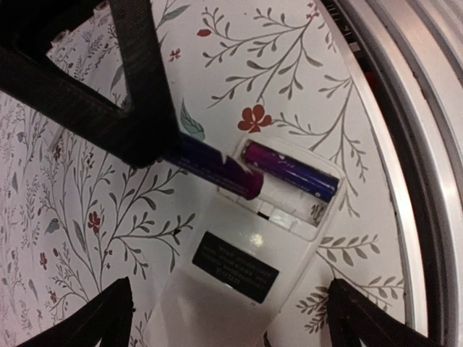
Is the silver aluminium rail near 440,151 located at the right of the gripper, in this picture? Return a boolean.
true
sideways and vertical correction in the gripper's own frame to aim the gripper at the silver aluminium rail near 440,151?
4.1 inches to the right and 2.2 inches up
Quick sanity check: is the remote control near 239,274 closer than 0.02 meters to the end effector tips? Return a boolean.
true
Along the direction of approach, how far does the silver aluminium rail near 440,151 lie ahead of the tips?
0.9 inches
